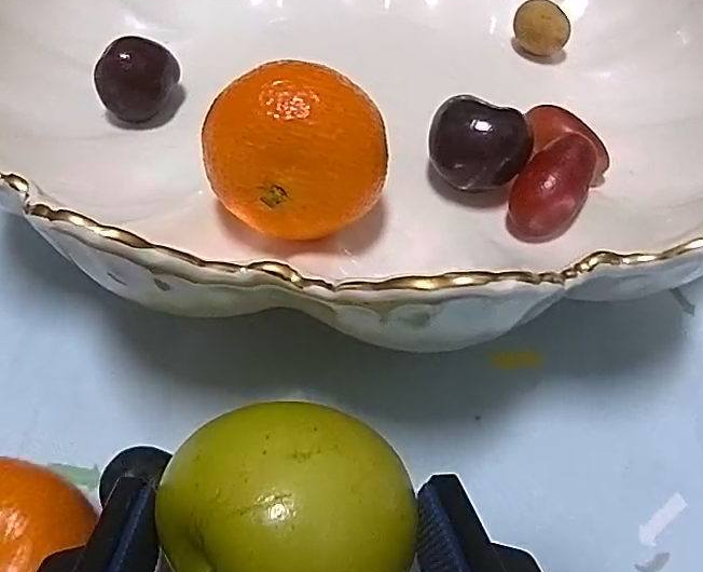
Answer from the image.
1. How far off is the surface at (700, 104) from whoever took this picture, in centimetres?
19.0 cm
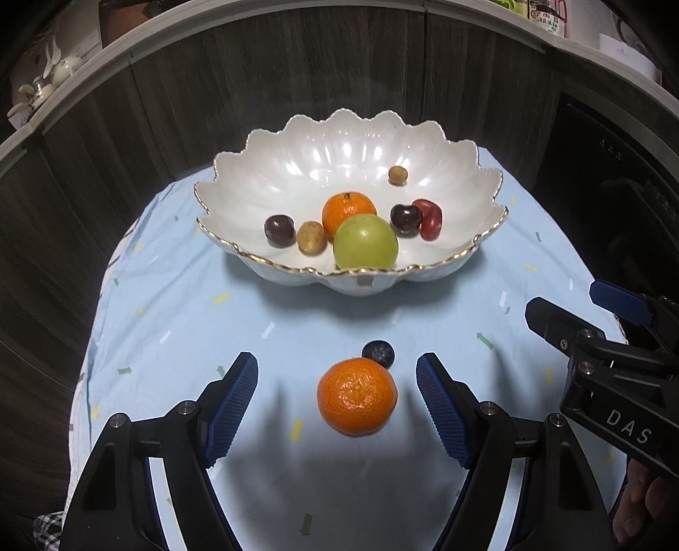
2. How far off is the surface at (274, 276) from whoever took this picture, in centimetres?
16.2 cm
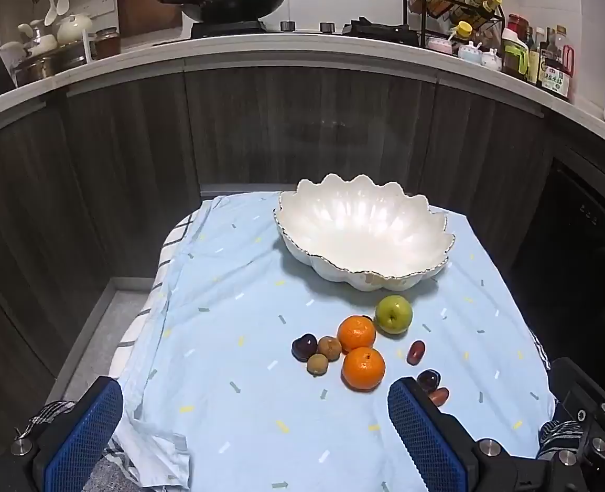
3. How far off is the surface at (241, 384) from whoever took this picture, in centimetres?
31.8 cm
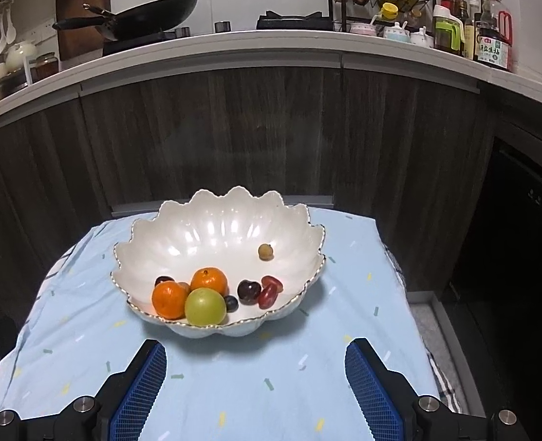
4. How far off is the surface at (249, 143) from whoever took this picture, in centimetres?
65.9 cm
